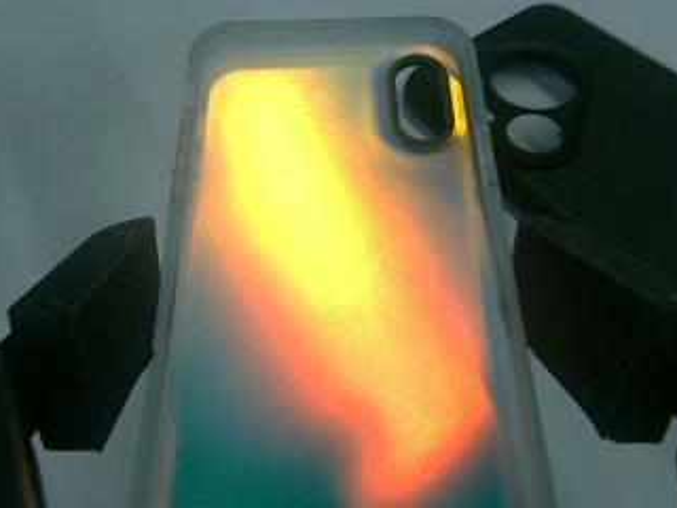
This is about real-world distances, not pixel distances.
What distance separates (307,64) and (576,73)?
114 mm

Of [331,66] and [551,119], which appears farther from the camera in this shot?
[551,119]

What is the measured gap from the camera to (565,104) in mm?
162

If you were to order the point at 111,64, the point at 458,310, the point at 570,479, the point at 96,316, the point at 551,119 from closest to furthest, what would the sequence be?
the point at 96,316, the point at 458,310, the point at 570,479, the point at 551,119, the point at 111,64

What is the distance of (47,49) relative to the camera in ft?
0.69

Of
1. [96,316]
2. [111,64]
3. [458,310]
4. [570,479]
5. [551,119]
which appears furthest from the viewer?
[111,64]

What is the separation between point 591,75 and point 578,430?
0.399 ft

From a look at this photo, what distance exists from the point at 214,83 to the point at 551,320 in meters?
0.09

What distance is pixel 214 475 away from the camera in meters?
0.08

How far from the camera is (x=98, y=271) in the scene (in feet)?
0.23

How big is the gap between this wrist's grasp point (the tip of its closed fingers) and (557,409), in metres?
0.07

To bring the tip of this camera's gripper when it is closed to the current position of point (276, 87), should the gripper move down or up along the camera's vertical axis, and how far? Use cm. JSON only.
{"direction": "up", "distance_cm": 4.4}

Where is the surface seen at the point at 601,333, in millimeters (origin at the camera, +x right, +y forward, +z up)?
(42, 77, -13)

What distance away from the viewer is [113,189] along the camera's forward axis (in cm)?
16.6

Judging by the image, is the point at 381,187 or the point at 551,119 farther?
the point at 551,119

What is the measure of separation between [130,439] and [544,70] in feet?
0.61

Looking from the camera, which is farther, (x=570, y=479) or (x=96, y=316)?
(x=570, y=479)

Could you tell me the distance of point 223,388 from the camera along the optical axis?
0.08m

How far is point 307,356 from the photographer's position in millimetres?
86

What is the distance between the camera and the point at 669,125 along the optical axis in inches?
6.14

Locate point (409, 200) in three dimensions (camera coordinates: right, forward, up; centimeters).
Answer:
(1.4, 9.6, 1.1)

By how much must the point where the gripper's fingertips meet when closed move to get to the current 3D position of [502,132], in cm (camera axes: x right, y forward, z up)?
(5.3, 4.2, 4.6)

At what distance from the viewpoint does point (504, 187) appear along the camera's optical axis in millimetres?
153

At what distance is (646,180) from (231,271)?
129 mm

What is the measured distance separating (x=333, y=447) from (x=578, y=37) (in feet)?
0.58

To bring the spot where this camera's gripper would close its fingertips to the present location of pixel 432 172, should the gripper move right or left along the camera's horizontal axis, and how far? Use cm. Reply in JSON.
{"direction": "right", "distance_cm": 2.0}

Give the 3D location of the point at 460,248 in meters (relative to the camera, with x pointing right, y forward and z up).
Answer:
(0.024, 0.093, 0.001)
